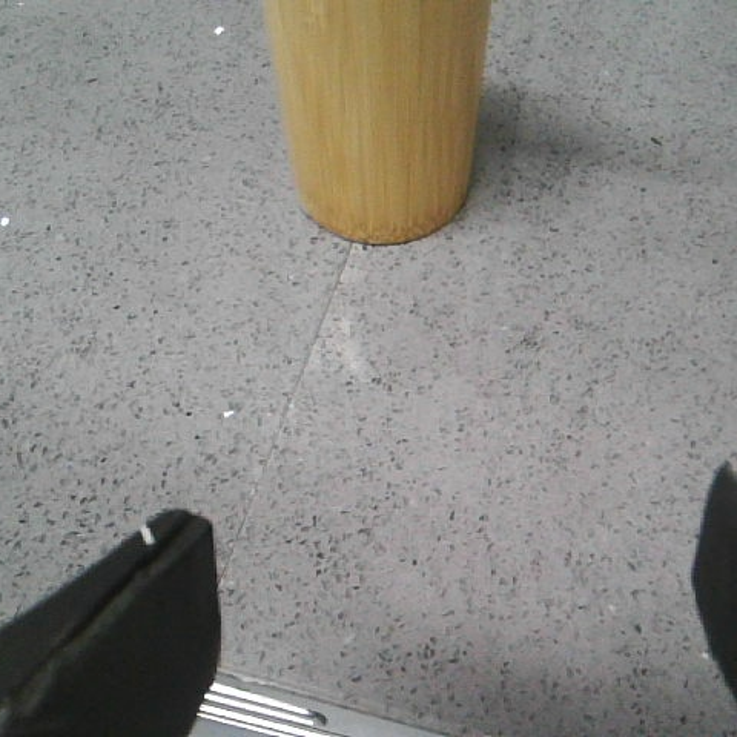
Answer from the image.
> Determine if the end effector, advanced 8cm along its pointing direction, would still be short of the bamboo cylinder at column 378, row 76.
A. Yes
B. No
A
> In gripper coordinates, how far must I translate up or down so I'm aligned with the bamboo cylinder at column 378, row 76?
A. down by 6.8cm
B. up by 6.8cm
B
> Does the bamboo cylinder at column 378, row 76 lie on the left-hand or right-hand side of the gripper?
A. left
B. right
A
